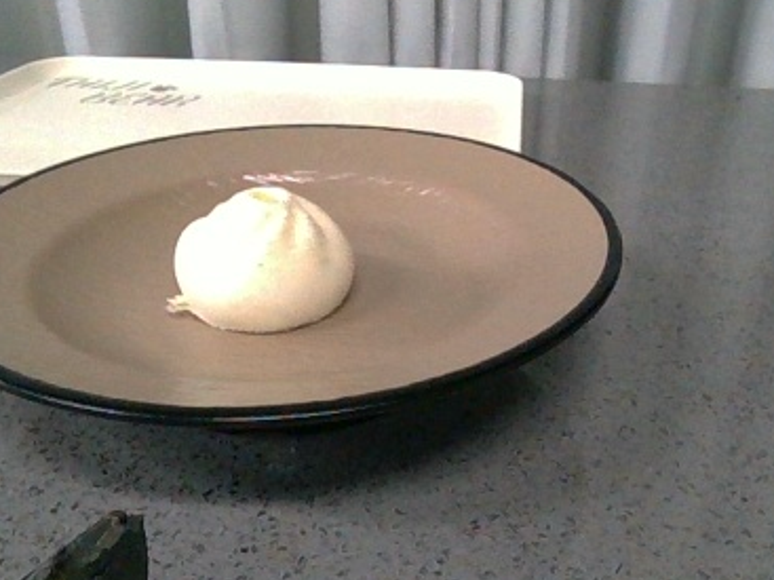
Hit the bun sideways toward the nearest side edge of the frame. Which way is that, right or left?
(a) right
(b) left
Answer:
b
Would taping a card over the left half of the image leave the bun mostly uncovered?
(a) no
(b) yes
Answer:
a
